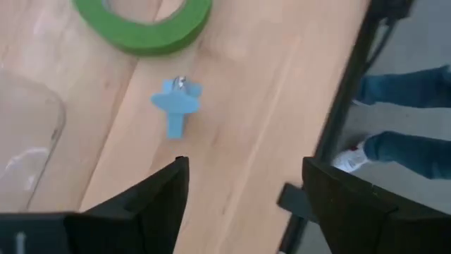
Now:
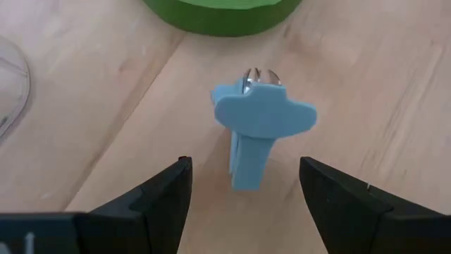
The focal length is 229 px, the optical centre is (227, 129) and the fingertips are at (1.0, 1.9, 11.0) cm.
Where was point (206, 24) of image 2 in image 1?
[148, 53]
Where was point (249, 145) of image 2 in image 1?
[173, 117]
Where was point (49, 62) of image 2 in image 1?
[66, 91]
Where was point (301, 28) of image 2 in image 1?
[209, 40]
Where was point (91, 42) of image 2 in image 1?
[84, 73]
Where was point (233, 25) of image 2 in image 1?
[163, 52]
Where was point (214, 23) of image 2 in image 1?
[152, 53]
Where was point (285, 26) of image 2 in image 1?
[198, 41]
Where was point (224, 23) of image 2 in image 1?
[158, 52]
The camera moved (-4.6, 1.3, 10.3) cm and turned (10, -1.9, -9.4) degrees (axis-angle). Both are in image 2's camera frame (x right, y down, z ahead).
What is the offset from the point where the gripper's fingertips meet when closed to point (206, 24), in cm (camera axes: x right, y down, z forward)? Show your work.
Match in image 1: (148, 53)
Lens distortion: small
Without the rotation = (148, 53) rotated by (-10, 1.9, 9.4) degrees = (169, 85)
Disparity in y = 85 − 24 = 61 px
Pixels from centre = 85 − 129 = -44 px
Depth = (focal length × move down − pixels from centre × move ahead) ÷ disparity = (229 × 1.3 − (-44) × 10.3) ÷ 61 = (297.7 − (-453.2)) ÷ 61 = 750.9 ÷ 61 = 12.3 cm
Right of the camera = (x − centre x) × depth ÷ focal length = (206 − 227) × 12.3 ÷ 229 = -1.1 cm
Down from the camera = (y − centre y) × depth ÷ focal length = (24 − 129) × 12.3 ÷ 229 = -5.6 cm
From the fingertips = (right, down, depth) − fingertips = (-1.1, -5.6, 12.3) − (1.0, 1.9, 11.0) = (-2.1, -7.5, 1.3) cm
Between the fingers? no
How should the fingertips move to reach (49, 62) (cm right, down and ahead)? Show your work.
Match in image 1: (66, 91)
Lens distortion: small
Without the rotation = (66, 91) rotated by (-10, 1.9, 9.4) degrees = (85, 108)
Disparity in y = 108 − 62 = 46 px
Pixels from centre = 108 − 129 = -21 px
Depth = (focal length × move down − pixels from centre × move ahead) ÷ disparity = (229 × 1.3 − (-21) × 10.3) ÷ 46 = (297.7 − (-216.3)) ÷ 46 = 514 ÷ 46 = 11.2 cm
Right of the camera = (x − centre x) × depth ÷ focal length = (49 − 227) × 11.2 ÷ 229 = -8.7 cm
Down from the camera = (y − centre y) × depth ÷ focal length = (62 − 129) × 11.2 ÷ 229 = -3.3 cm
From the fingertips = (right, down, depth) − fingertips = (-8.7, -3.3, 11.2) − (1.0, 1.9, 11.0) = (-9.7, -5.2, 0.2) cm
Between the fingers? no
